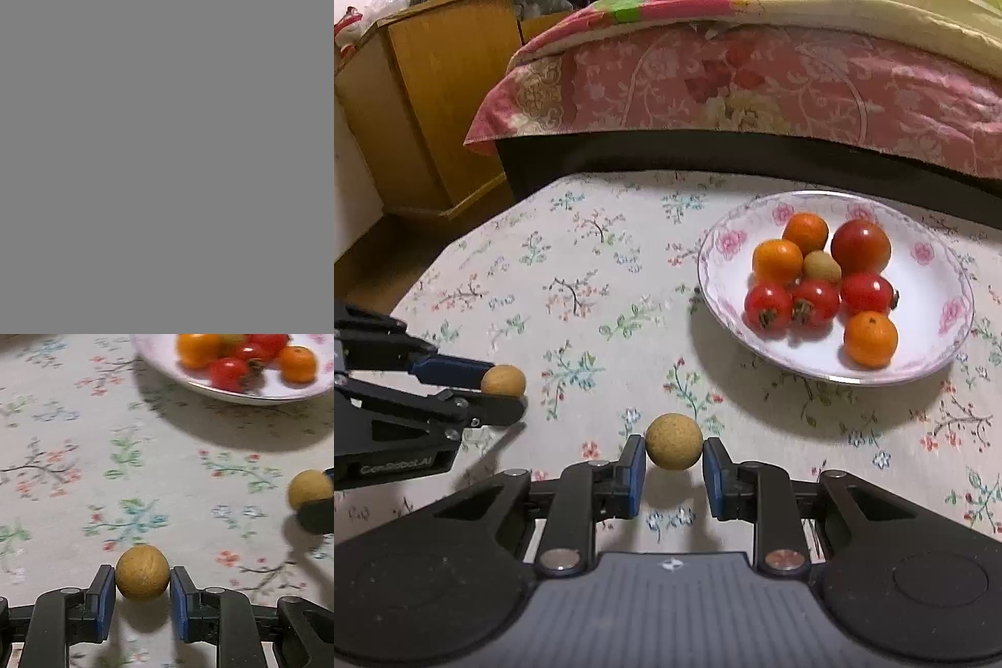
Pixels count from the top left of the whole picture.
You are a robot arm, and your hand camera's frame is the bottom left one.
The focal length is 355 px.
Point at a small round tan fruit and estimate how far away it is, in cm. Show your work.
Location: (141, 572)
Edges: (142, 544), (142, 600)
Apparent span = 600 - 544 = 56 px
Actual span ≈ 2.4 cm
Depth = focal length × actual span / apparent span = 355 × 2.4 / 56 = 15.2 cm
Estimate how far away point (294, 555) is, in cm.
18.5
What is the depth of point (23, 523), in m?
0.202
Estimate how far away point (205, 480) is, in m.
0.216
